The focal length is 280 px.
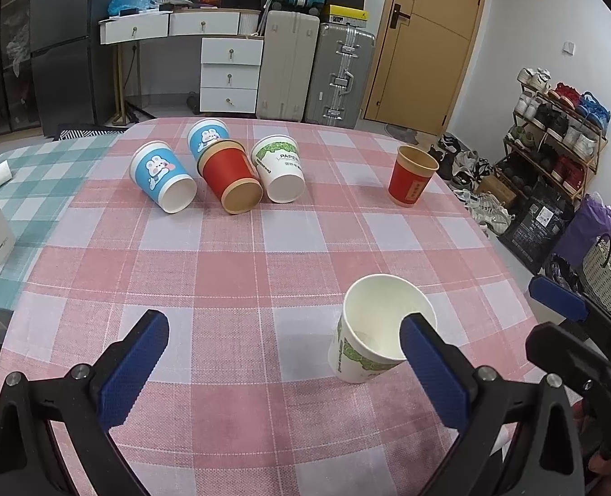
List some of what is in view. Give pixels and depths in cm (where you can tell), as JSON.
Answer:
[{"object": "pink checked cloth", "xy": [246, 265], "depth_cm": 30.3}, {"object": "red cup", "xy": [412, 175], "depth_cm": 40.4}, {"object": "green checked cloth", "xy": [43, 166]}]

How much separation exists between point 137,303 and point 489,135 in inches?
108.03

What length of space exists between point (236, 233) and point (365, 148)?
403 mm

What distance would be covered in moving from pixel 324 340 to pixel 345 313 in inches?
3.55

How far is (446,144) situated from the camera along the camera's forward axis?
2145 mm

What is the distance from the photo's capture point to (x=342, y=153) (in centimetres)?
55.0

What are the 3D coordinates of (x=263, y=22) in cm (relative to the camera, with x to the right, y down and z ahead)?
(-21.4, -129.5, 119.4)

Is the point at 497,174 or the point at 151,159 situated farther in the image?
the point at 497,174

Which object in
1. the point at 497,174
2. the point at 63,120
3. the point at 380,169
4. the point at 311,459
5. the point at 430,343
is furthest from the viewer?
the point at 497,174

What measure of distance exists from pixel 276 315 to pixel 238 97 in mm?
1621

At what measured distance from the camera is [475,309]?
1.053 ft

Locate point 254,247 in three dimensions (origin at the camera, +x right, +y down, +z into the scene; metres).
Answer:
(-0.060, -0.001, 0.325)

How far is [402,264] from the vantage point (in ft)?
1.158

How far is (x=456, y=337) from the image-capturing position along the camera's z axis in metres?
0.285

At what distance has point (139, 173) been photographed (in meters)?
0.307

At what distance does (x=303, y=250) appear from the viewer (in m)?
0.336

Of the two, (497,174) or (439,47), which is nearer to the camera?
(497,174)

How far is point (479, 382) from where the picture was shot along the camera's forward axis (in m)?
0.068
